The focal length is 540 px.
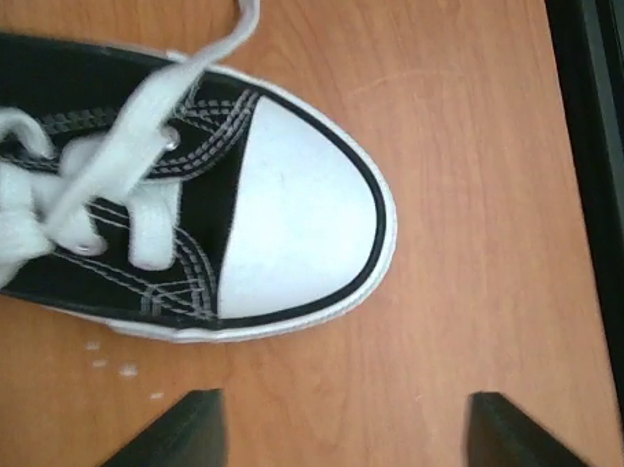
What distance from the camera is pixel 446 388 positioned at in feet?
0.698

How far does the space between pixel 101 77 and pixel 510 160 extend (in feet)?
0.533

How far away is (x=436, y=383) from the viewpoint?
0.212 metres

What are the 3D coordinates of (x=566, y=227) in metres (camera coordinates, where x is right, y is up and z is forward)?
(0.113, 0.003, 0.231)

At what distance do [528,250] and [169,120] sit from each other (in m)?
0.155

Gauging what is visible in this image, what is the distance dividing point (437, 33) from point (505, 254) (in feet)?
0.321

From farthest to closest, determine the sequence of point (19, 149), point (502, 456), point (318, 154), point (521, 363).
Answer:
1. point (521, 363)
2. point (318, 154)
3. point (19, 149)
4. point (502, 456)

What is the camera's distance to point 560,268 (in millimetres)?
229

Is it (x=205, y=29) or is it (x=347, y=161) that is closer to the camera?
(x=347, y=161)

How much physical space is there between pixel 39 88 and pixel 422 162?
0.453ft

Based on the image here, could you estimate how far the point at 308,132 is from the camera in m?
0.170

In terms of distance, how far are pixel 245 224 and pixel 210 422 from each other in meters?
0.072

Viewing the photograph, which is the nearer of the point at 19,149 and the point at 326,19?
the point at 19,149

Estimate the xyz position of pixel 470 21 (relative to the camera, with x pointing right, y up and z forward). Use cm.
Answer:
(6.9, 9.2, 22.8)

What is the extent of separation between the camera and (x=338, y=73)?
21.2cm

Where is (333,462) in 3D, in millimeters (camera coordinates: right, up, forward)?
(8, -85, 200)

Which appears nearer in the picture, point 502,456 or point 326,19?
point 502,456

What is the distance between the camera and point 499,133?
0.744 ft

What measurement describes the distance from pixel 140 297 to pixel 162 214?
0.027 meters

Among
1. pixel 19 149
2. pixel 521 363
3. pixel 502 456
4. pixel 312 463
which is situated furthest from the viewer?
pixel 521 363

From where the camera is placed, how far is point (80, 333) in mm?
184

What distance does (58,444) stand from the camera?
18.0 centimetres

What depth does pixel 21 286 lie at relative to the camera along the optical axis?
0.499 ft
